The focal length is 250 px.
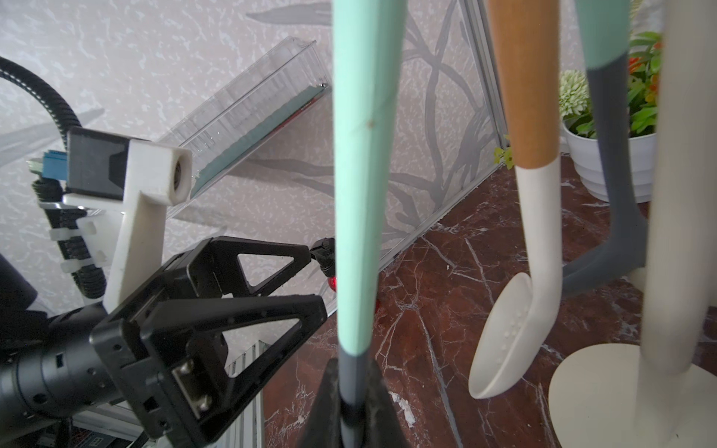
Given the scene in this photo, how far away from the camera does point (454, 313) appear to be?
1.247 feet

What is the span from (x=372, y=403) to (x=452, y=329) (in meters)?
0.342

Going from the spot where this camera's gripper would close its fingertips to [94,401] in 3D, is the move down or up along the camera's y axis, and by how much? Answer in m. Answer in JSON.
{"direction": "down", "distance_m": 0.041}

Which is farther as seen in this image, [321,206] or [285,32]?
[321,206]

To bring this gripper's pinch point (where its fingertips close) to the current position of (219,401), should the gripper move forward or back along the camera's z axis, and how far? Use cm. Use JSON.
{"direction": "forward", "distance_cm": 2.8}

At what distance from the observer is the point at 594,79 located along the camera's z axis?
0.103 metres

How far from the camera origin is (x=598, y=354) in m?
0.263

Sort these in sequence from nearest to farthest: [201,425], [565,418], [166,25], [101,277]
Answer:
[201,425]
[101,277]
[565,418]
[166,25]

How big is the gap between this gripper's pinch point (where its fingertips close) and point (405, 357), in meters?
0.324

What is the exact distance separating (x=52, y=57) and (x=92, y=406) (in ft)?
1.341

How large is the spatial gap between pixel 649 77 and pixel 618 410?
308 millimetres

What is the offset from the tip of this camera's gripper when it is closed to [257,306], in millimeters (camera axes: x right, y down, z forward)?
(-47, -13, 30)

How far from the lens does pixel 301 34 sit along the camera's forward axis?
39.2cm

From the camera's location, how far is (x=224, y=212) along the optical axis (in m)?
0.459

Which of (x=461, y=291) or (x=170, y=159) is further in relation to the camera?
(x=461, y=291)

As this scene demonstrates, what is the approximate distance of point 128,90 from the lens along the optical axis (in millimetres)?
351

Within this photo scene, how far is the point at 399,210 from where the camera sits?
0.579 m

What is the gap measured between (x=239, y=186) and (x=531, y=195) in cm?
44.3

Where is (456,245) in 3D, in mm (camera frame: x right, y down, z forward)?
(193, 33, 456)

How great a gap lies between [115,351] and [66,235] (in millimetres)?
71

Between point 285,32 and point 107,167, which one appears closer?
point 107,167

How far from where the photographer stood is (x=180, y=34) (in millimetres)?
347

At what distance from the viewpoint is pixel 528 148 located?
9.2cm

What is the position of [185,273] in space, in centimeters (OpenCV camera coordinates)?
(-10.4, 2.8, 16.0)

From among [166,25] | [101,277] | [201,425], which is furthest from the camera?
[166,25]

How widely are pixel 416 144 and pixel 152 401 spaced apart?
0.527 m

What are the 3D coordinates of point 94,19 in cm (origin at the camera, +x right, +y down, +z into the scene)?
(-32.0, -24.1, 31.5)
